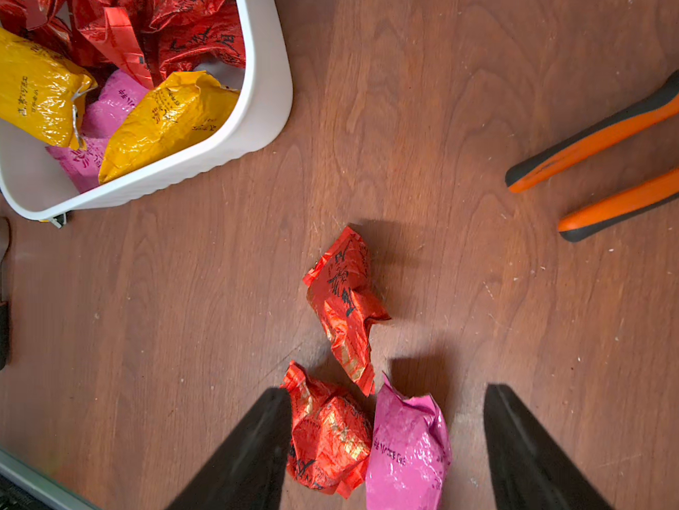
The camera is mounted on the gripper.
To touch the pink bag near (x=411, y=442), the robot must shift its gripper 1.0 centimetres to the right, 10.5 centimetres down and 5.6 centimetres forward.
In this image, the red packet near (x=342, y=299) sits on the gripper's left.
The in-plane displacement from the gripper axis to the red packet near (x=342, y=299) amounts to 2.9 centimetres to the left and 4.1 centimetres down.
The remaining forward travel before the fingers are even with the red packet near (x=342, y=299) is 9.3 centimetres.
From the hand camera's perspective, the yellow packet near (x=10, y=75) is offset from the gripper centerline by 5.9 centimetres up.
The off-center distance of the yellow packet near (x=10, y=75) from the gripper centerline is 26.7 centimetres to the left.
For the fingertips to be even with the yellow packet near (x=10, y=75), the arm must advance 18.9 centimetres.
